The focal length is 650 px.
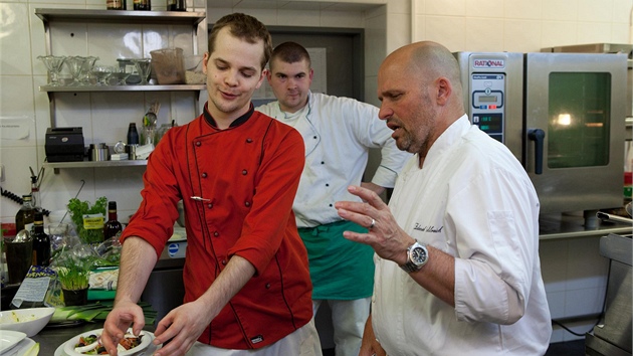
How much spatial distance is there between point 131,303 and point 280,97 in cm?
181

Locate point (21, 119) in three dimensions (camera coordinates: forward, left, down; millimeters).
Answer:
(3488, 1588, -317)

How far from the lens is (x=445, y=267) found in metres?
1.45

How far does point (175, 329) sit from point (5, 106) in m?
2.52

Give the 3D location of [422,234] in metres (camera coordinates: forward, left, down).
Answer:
(1.63, -0.27, 0.14)

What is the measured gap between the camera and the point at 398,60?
1715mm

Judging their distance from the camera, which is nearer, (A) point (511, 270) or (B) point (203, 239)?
(A) point (511, 270)

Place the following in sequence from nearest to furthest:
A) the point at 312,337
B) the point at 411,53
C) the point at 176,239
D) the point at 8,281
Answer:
the point at 411,53 < the point at 312,337 < the point at 8,281 < the point at 176,239

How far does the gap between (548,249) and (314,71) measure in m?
1.89

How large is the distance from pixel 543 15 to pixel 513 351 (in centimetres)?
315

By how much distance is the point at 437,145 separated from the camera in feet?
5.65

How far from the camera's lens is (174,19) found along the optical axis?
140 inches

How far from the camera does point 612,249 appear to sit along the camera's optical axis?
8.09 ft

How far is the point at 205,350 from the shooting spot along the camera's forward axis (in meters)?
1.92

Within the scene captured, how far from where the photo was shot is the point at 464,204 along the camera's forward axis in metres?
1.51

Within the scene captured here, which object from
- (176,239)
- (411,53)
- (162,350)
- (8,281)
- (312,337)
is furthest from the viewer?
(176,239)

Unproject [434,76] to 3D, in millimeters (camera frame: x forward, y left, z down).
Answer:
(1683, -307, -262)

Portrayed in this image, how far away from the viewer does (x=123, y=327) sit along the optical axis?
156cm

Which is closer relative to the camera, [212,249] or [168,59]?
[212,249]

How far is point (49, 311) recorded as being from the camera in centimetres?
201

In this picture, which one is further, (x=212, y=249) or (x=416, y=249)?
(x=212, y=249)

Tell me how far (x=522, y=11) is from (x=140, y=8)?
2.37m

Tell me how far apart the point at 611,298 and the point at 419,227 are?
1.23 meters
